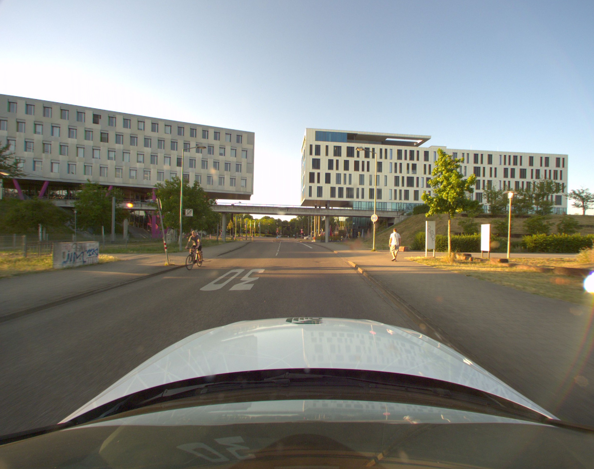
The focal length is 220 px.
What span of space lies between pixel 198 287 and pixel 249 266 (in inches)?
178

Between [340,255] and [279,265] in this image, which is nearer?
[279,265]

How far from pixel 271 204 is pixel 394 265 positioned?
35513mm

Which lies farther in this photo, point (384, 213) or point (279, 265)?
point (384, 213)

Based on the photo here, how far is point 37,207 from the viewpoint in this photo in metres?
24.2

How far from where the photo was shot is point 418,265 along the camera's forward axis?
9.85 m

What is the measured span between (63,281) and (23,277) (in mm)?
1594

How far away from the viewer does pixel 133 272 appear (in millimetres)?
8674

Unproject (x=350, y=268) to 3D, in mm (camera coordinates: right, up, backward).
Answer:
(2183, -1562, -9804)

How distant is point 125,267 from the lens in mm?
9587

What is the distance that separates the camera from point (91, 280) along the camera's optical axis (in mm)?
7043

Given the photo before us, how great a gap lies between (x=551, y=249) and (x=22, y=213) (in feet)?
164

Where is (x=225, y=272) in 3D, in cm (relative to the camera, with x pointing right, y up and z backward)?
(-310, -160, -912)

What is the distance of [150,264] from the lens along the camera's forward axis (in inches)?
430

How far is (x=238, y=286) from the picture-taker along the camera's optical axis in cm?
672

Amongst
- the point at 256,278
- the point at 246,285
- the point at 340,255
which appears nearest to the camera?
the point at 246,285

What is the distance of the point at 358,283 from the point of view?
6918 millimetres

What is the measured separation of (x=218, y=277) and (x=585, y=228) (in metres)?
47.6

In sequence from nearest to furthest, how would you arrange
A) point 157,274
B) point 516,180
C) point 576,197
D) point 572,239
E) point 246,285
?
point 246,285 < point 157,274 < point 572,239 < point 576,197 < point 516,180

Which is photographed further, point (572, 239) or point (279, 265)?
point (572, 239)

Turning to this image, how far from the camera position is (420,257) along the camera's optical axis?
1297cm

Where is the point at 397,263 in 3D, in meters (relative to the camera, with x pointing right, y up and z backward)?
(4.70, -1.44, -10.88)

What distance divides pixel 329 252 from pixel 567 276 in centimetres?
1331
